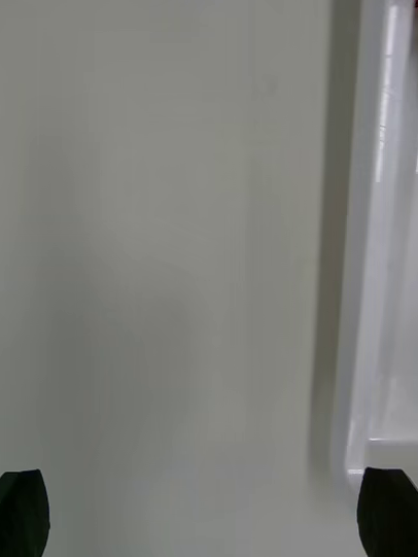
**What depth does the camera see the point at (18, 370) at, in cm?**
The depth is 27.6 centimetres.

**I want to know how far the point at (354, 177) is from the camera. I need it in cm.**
Close to 23.1 centimetres.

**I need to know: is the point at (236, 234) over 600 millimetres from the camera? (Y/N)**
N

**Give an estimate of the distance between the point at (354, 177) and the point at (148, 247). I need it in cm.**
~12.6 centimetres

